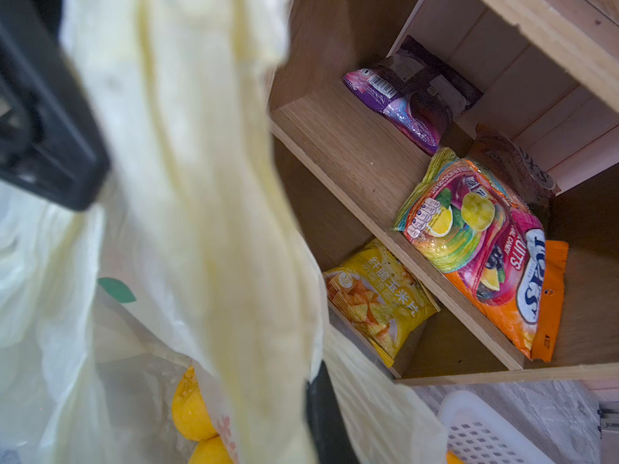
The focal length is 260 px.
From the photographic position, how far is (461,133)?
36.2cm

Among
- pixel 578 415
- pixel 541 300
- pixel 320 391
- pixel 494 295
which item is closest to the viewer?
pixel 320 391

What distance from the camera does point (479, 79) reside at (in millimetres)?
371

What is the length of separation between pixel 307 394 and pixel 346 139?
0.781 ft

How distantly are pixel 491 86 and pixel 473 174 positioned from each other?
19.1 cm

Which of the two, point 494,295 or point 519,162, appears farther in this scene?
point 519,162

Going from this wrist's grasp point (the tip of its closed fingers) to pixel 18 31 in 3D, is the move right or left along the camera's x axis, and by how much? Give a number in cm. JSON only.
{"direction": "left", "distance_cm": 5.2}

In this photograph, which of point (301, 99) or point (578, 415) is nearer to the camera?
point (301, 99)

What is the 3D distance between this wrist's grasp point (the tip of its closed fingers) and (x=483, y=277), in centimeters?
18.4

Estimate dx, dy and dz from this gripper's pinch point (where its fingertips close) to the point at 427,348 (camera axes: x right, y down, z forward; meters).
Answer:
(0.154, 0.092, 0.244)

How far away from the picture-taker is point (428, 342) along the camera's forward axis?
34.4 cm

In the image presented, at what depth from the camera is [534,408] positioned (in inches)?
16.54

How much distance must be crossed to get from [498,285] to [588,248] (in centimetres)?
12.2

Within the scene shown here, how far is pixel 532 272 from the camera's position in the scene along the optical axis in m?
0.223

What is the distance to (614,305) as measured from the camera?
7.61 inches

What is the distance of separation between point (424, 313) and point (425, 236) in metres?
0.193

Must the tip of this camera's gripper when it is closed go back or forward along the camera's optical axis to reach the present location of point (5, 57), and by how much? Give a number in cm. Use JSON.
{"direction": "back", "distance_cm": 4.9}

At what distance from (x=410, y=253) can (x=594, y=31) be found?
0.155 m

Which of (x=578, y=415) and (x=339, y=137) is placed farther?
(x=578, y=415)

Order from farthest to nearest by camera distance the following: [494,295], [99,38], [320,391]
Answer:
[494,295] → [320,391] → [99,38]

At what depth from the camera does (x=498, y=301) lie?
20.9 cm

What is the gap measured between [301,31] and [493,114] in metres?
0.333

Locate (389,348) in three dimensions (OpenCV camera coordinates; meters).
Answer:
(0.098, 0.135, 0.322)

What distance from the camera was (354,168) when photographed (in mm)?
252

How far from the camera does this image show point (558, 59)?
113 mm

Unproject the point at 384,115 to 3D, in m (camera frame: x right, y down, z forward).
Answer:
(0.089, -0.131, 0.308)

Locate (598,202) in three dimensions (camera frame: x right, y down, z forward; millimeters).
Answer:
(310, -30, 280)
